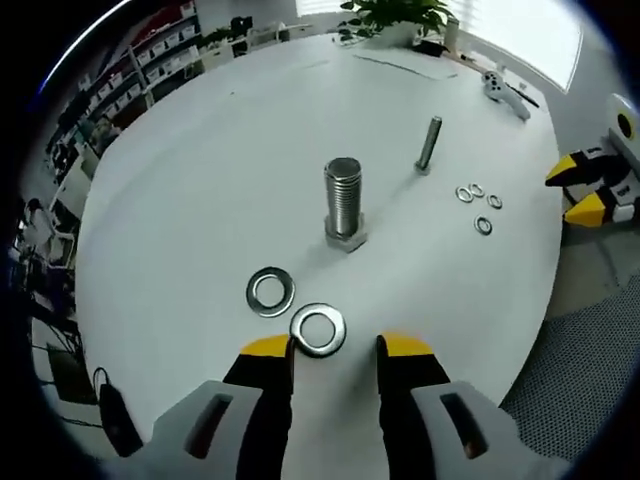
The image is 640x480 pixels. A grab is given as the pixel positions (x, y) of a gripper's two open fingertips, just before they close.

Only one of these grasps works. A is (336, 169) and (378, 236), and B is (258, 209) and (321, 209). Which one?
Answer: A

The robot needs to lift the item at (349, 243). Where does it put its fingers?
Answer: [[310, 207], [378, 208]]

